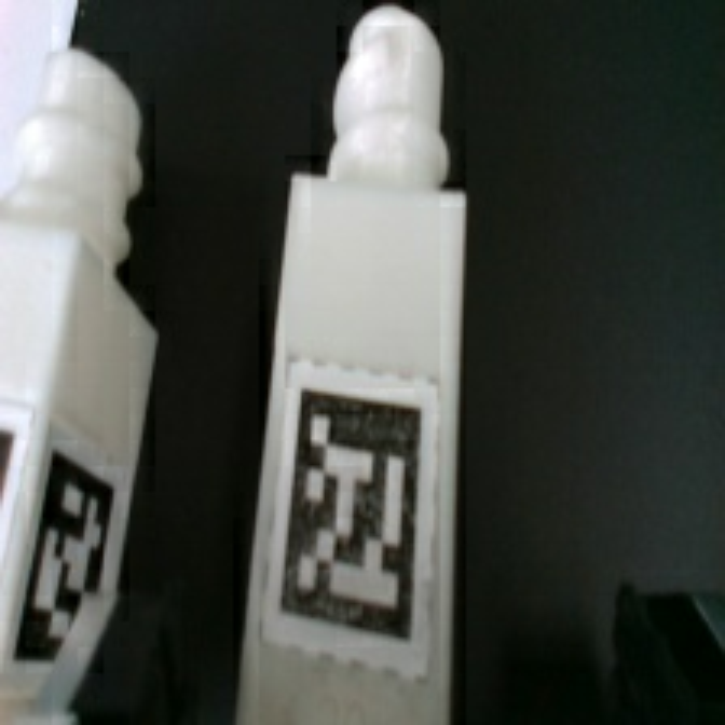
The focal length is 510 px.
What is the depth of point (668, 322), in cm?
10.8
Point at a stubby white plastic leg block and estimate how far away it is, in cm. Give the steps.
Position in the image: (351, 613)
Endpoints: (267, 450), (455, 461)
Size in the image = √((455 − 267)² + (461 − 450)²) = 188 px
True size ≈ 2.9 cm
Distance = focal length × true size ÷ size in the image = 510 × 2.9 ÷ 188 = 7.9 cm
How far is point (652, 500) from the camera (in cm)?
10.2
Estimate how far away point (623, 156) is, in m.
0.116
